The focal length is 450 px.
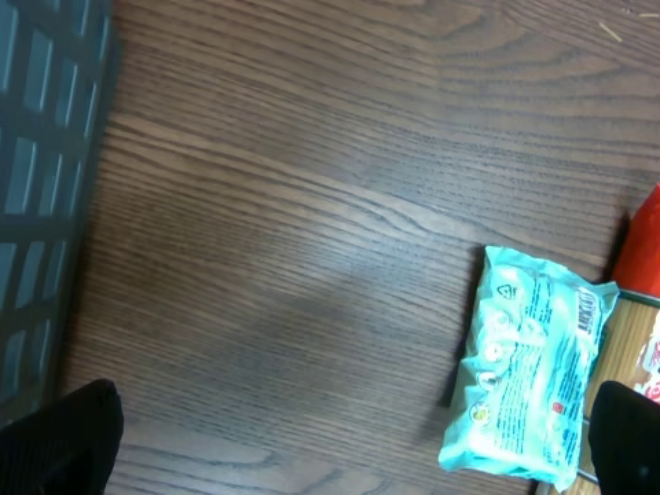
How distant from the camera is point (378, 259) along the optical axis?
0.265 m

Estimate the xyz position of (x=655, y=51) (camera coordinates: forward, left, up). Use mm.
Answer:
(273, -207, 125)

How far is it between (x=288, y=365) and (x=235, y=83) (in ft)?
0.547

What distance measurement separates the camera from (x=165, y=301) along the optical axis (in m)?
0.260

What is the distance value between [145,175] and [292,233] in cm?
9.0

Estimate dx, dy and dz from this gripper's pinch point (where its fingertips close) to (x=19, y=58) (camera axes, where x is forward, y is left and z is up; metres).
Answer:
(0.065, 0.112, 0.100)

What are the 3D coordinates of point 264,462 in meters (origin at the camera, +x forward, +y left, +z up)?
(0.263, 0.038, -0.127)

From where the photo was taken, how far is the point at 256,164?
262mm

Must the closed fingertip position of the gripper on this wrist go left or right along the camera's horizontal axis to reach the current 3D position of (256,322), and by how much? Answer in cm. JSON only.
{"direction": "left", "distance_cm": 4.6}

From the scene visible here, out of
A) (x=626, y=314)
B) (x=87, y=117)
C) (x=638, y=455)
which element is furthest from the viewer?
(x=626, y=314)

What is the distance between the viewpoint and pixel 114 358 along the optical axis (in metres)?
0.259

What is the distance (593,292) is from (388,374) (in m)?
0.130

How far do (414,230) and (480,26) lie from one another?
0.131 metres

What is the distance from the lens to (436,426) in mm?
268

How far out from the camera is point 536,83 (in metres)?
0.269

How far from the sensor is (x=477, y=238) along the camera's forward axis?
268 millimetres

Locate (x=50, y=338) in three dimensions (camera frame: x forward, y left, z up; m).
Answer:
(0.239, 0.146, -0.048)

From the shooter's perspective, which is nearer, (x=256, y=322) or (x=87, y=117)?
(x=87, y=117)

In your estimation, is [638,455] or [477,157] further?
[477,157]

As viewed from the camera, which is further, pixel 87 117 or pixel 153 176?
pixel 153 176

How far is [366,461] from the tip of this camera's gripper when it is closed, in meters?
0.196

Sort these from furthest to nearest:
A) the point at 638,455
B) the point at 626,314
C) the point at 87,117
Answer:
1. the point at 626,314
2. the point at 87,117
3. the point at 638,455

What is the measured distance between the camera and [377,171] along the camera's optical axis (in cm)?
26.5

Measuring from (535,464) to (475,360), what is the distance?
0.205 feet

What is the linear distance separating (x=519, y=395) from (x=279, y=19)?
0.832 ft

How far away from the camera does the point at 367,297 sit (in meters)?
0.265

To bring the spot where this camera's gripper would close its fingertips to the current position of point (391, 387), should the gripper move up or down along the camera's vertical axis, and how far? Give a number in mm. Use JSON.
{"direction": "down", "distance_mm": 50}
